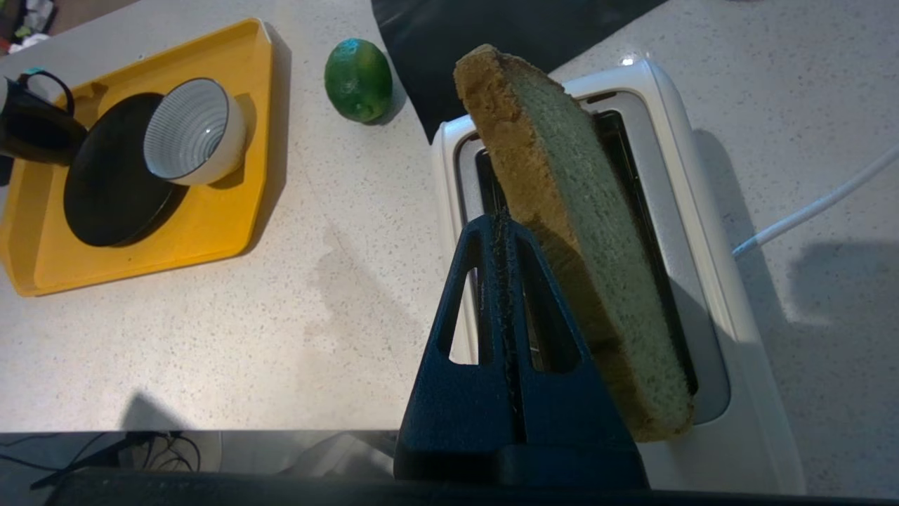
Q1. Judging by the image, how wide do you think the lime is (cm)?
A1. 6.3 centimetres wide.

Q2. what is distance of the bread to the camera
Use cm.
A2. Roughly 13.5 centimetres.

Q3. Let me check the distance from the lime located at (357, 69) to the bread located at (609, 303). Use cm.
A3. It's about 37.0 centimetres.

